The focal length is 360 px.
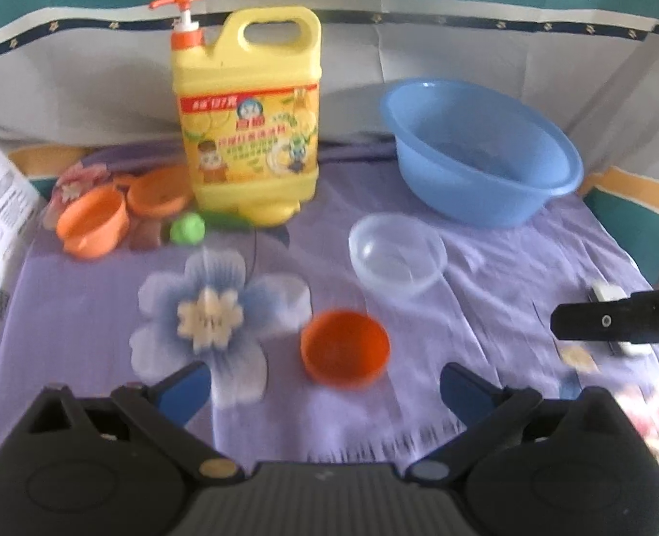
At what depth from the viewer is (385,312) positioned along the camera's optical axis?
0.317m

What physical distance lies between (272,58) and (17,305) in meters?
0.384

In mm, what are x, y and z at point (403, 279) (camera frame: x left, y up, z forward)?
(-72, -11, 344)

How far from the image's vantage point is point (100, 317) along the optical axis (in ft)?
0.972

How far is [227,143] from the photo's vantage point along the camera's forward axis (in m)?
0.343

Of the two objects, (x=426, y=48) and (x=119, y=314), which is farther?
(x=426, y=48)

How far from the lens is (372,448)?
0.232 m

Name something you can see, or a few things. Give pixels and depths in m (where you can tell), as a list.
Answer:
- orange bowl [345, 347]: 0.279 m
- yellow detergent jug [250, 112]: 0.325 m
- clear bowl [398, 255]
- purple flowered tablecloth [330, 270]: 0.351 m
- purple floral cloth [490, 306]: 0.328 m
- small green ball [187, 228]: 0.353 m

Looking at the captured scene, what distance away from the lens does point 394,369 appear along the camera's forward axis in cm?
28.0

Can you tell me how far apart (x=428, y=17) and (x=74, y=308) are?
0.560 meters

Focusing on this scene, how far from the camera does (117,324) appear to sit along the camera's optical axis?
0.963 feet

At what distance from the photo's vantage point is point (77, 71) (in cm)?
34.2

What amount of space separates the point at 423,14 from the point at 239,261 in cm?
40.4

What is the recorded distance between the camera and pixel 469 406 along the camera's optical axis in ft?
0.362

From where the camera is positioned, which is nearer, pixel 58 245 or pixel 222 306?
pixel 222 306

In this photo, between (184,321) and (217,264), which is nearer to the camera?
(184,321)

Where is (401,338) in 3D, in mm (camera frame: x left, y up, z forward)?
(-62, -60, 300)

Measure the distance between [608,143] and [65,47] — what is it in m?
0.900
